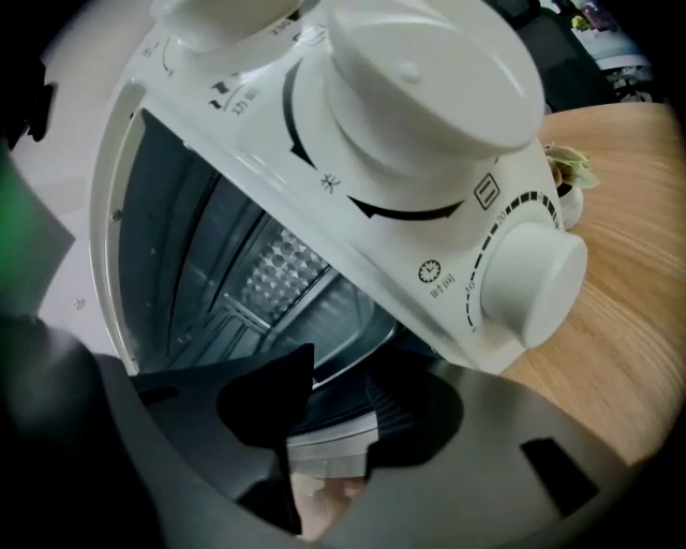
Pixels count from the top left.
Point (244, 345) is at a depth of 28.8 cm.
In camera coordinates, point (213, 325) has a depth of 26.4 cm.
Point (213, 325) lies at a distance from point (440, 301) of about 37.9 cm.
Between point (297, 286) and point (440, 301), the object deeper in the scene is point (297, 286).
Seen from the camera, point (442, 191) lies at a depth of 2.8 cm.
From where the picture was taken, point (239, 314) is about 32.8 cm away.
